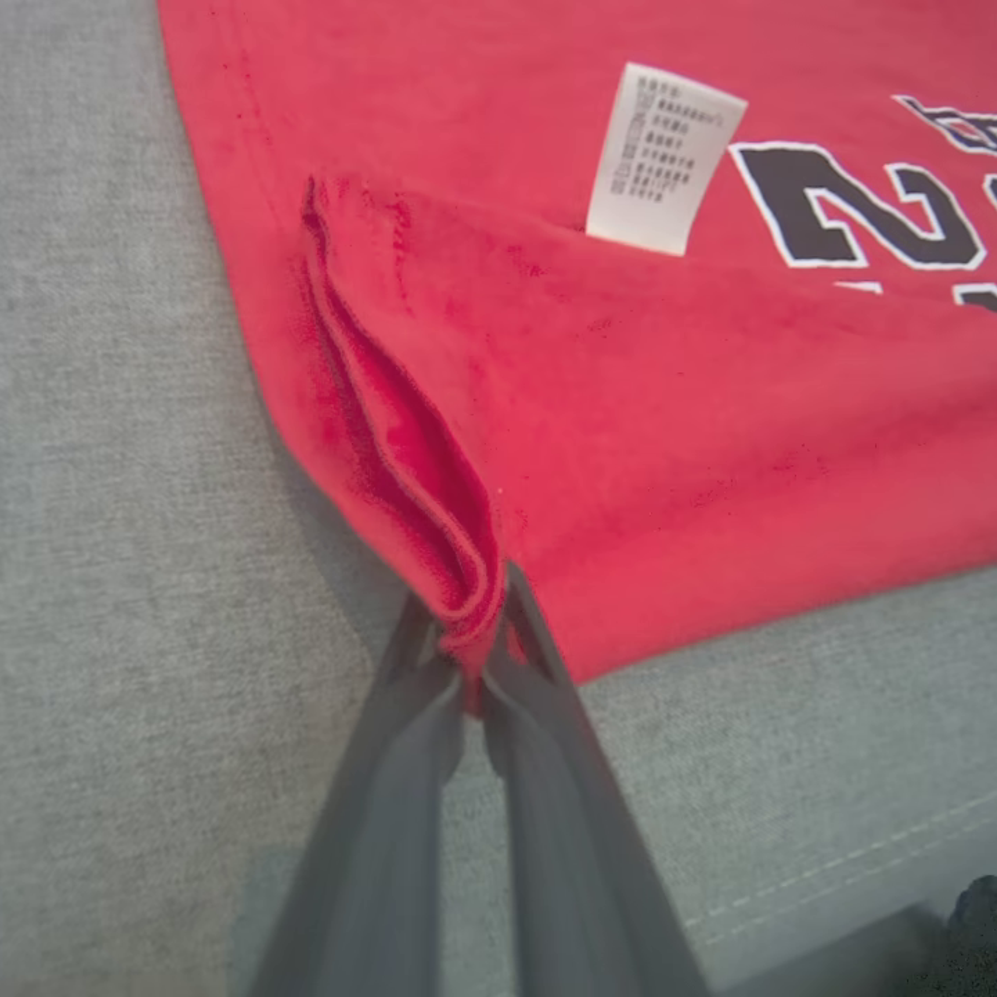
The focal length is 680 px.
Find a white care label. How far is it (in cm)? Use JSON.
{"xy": [672, 122], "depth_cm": 12.7}
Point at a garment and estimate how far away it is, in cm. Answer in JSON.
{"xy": [745, 441], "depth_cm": 14.4}
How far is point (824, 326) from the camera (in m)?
0.16
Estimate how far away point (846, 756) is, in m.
0.14
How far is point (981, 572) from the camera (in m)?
0.17
